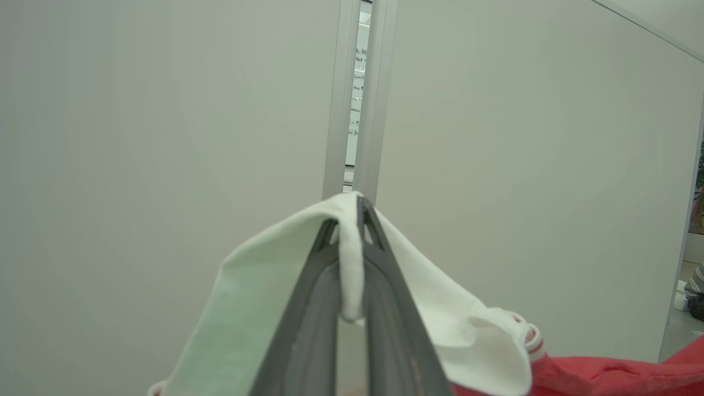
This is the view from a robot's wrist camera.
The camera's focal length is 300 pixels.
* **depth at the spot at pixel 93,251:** 0.343 metres.
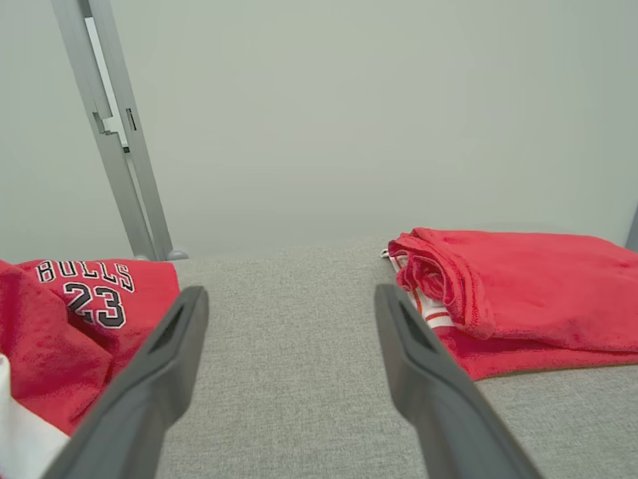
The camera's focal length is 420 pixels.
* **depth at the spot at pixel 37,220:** 0.716 metres.
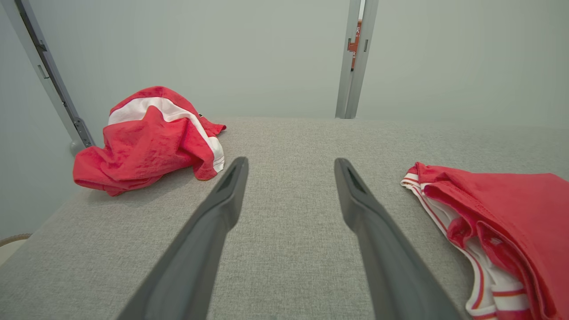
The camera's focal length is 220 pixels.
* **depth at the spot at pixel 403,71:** 0.710 metres.
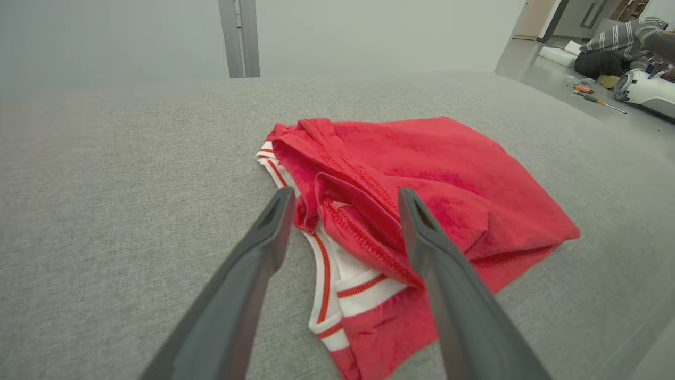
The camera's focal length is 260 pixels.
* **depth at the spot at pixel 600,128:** 0.402 metres.
